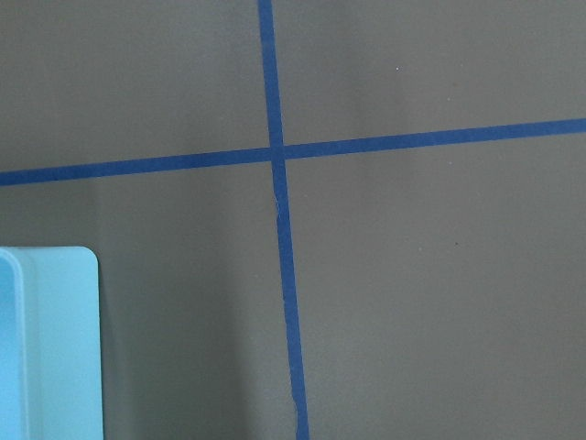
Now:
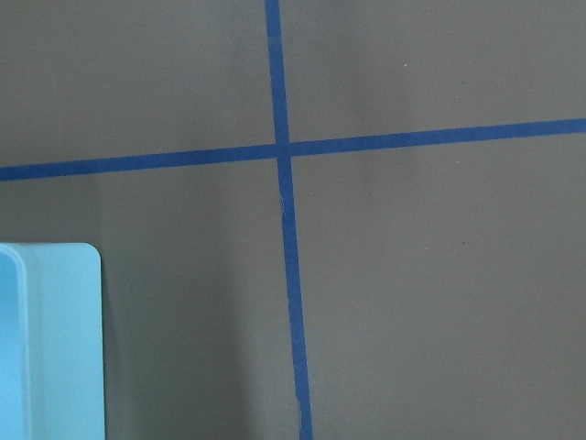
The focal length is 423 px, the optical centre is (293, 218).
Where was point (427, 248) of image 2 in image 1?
[420, 249]
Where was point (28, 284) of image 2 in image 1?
[25, 288]
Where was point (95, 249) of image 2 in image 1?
[93, 253]
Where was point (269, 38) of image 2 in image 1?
[263, 43]
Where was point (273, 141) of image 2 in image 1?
[267, 144]
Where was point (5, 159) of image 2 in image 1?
[3, 165]
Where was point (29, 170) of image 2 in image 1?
[27, 175]
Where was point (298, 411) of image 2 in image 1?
[294, 411]
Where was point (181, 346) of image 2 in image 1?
[178, 347]
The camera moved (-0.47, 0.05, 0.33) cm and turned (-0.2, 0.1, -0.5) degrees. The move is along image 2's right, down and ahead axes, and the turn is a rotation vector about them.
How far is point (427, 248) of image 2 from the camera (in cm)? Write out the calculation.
In image 1: (420, 249)
Lens distortion: small
Corrected for the turn = (420, 249) rotated by (0.2, -0.1, 0.5) degrees = (419, 249)
Parallax in x = 419 - 427 = -8 px, too small to triangulate
Depth by eye ~ 31.6 cm
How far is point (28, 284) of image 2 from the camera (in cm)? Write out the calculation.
In image 1: (25, 288)
Lens distortion: small
Corrected for the turn = (25, 288) rotated by (0.2, -0.1, 0.5) degrees = (24, 284)
Parallax in x = 24 - 28 = -4 px, too small to triangulate
Depth by eye ~ 21.1 cm
